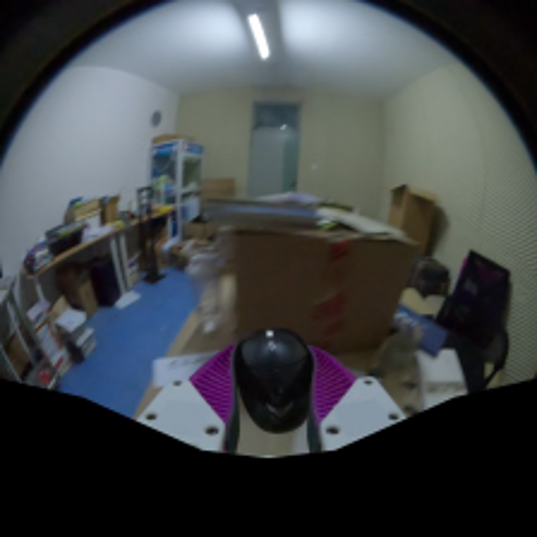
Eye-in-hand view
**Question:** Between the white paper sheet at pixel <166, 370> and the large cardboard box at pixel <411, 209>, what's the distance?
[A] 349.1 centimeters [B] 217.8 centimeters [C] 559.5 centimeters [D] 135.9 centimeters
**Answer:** [B]

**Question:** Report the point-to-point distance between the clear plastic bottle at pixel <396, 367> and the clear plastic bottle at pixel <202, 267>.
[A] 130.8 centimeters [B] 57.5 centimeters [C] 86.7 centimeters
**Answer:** [B]

